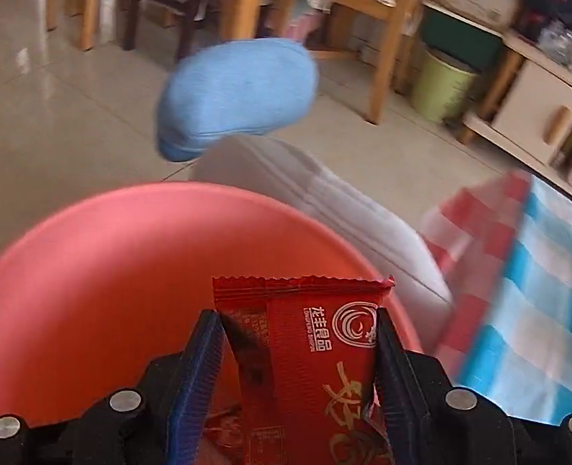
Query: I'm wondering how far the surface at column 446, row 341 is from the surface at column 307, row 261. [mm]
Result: Around 113 mm, point to point.
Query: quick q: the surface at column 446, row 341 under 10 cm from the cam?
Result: No
